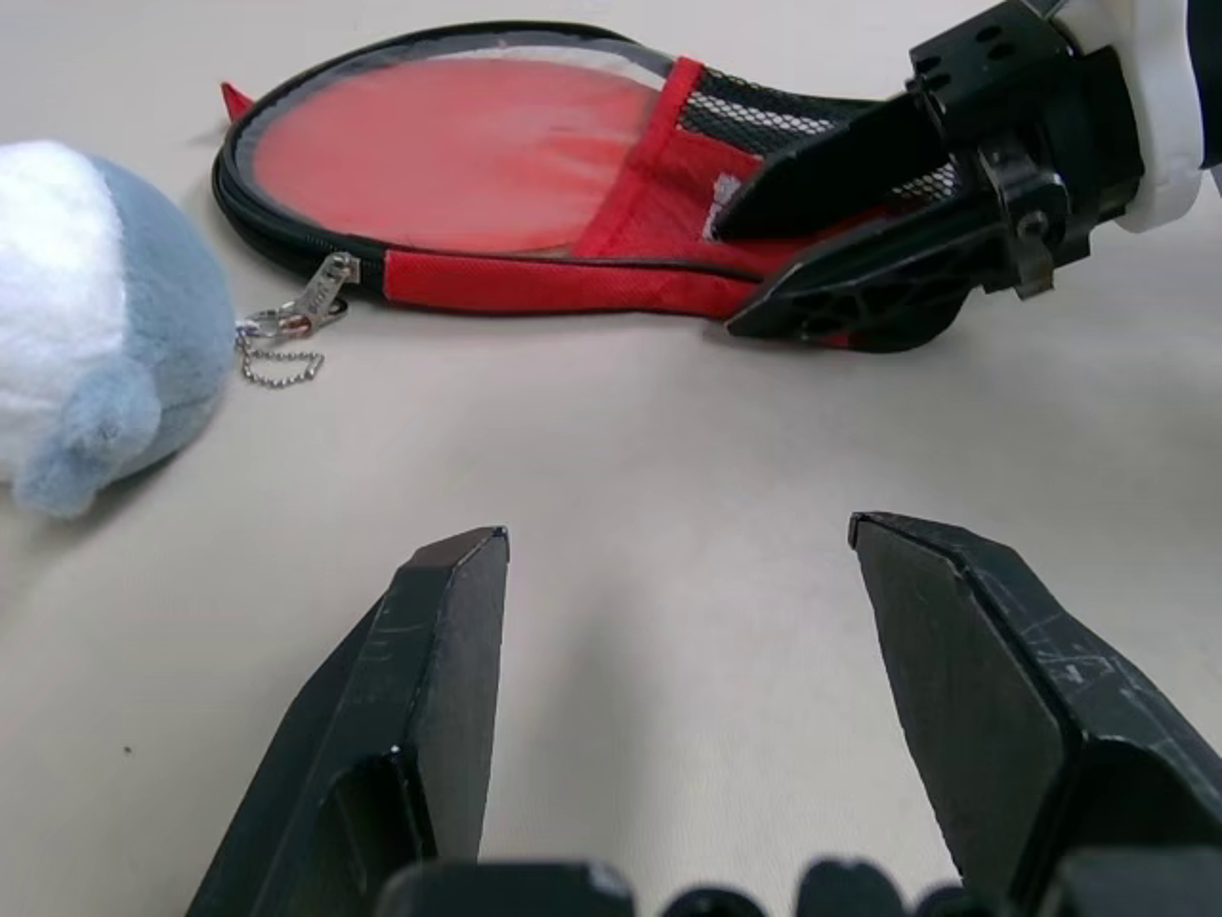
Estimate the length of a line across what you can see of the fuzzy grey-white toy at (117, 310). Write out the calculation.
Actual span ≈ 7.0 cm
Opposite edges: (117, 167), (117, 478)
Apparent span = 478 - 167 = 311 px
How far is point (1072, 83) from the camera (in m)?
0.169
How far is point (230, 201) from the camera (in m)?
0.229
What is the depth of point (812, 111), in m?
0.263
